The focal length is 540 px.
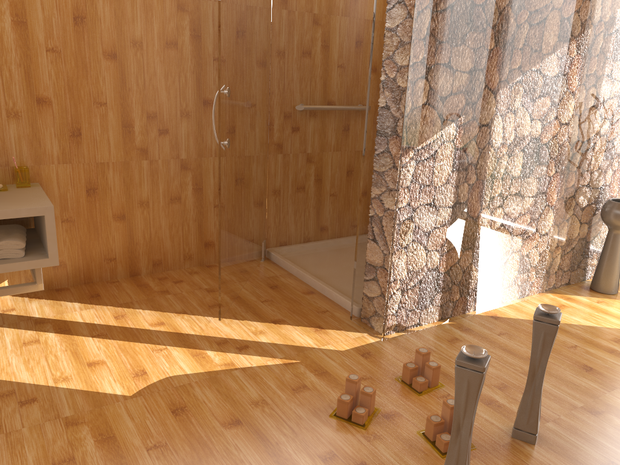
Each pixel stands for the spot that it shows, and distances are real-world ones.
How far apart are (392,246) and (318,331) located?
1.79ft

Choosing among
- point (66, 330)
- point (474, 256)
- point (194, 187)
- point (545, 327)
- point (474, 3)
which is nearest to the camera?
point (545, 327)

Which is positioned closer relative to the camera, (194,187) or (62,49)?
(62,49)

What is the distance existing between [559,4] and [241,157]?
1.64m

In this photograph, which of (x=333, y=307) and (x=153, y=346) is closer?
(x=153, y=346)

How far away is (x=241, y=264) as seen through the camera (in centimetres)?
282

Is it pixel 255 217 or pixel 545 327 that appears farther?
pixel 255 217

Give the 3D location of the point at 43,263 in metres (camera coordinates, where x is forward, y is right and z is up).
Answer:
(2.29, -1.13, -0.13)

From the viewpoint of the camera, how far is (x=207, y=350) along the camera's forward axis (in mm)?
2290

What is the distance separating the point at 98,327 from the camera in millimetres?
2438

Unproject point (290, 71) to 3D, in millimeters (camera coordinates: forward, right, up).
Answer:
(3217, -118, 967)

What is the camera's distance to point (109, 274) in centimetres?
296

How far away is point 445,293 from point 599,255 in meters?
1.31

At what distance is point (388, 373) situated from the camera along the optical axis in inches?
86.1

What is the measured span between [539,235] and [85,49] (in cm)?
250

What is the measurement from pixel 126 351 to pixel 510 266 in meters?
1.94

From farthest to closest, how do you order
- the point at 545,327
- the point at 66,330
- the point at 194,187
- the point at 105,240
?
the point at 194,187, the point at 105,240, the point at 66,330, the point at 545,327

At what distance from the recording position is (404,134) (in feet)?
7.16

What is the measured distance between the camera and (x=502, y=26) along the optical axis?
7.59 feet

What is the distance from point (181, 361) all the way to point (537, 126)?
1994mm

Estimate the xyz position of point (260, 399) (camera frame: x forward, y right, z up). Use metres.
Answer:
(1.97, -0.18, -0.61)

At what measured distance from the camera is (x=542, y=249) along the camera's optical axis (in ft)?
9.64

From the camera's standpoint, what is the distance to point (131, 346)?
2.29 metres
